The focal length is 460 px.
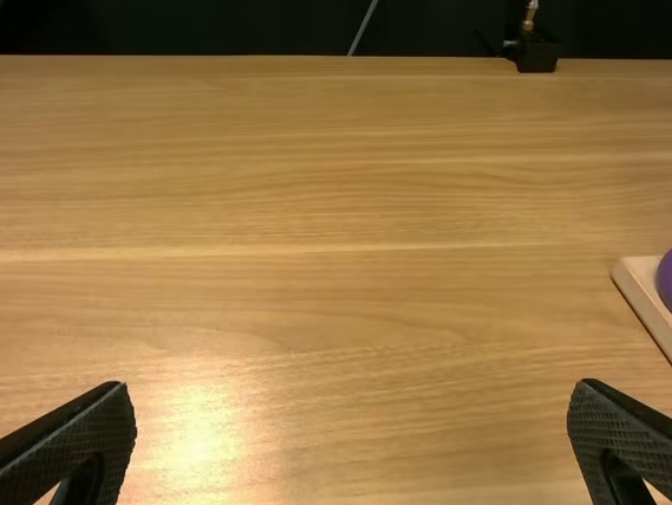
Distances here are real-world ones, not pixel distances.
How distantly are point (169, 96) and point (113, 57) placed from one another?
142 millimetres

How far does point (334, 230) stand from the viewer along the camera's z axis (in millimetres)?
327

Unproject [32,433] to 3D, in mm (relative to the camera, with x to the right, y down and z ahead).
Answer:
(-44, 26, 67)

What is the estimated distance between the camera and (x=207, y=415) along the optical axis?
0.224 metres

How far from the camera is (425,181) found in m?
0.373

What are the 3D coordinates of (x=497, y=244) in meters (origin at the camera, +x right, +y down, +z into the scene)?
(0.113, -0.006, 0.319)

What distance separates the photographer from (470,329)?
0.867 ft

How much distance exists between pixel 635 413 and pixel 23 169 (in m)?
0.438

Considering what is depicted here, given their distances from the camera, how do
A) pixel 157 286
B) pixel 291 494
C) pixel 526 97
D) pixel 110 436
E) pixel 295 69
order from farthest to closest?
pixel 295 69 → pixel 526 97 → pixel 157 286 → pixel 291 494 → pixel 110 436

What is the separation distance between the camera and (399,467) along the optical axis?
0.206 meters

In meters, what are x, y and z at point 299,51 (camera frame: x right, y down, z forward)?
(-0.048, -0.262, 0.600)

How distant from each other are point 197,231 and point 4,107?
0.293 meters

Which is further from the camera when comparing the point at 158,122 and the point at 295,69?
the point at 295,69

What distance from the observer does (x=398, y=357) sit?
9.81 inches

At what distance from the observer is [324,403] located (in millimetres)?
229

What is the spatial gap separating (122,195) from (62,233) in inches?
2.04

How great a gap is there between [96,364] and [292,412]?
0.107 meters

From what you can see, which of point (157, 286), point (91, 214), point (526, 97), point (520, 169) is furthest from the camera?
point (526, 97)

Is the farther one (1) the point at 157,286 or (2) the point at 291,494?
(1) the point at 157,286

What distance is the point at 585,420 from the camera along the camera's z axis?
0.076 meters

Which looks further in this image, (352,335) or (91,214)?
(91,214)

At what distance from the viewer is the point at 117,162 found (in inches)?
15.16

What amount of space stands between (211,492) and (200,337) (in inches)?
3.32
